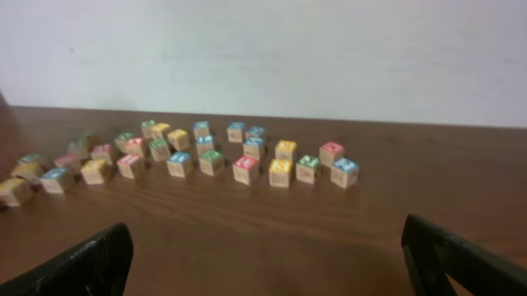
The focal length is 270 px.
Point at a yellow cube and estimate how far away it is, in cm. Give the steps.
Location: (286, 146)
Edge pixels: (275, 149), (295, 151)
Size in the image = √((295 - 275)² + (151 - 149)²) = 20 px
Physical size ≈ 3.5 cm
Distance from the camera = focal length · physical size / size in the image = 270 · 3.5 / 20 = 47.2 cm
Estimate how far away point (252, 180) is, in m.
0.427
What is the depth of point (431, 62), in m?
0.509
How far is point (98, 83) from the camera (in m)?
0.726
